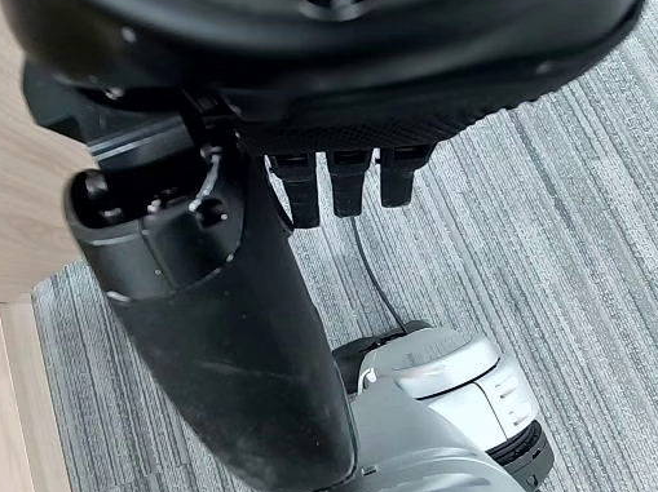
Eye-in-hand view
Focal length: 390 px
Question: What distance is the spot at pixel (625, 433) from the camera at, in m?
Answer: 0.519 metres

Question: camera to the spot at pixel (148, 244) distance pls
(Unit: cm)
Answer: 6.0 centimetres

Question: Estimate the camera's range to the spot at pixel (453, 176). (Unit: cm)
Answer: 59.1 centimetres

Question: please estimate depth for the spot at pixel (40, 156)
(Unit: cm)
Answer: 37.2 centimetres

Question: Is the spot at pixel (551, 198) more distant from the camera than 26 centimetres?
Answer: Yes

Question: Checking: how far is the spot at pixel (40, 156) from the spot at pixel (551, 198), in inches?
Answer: 24.6 inches

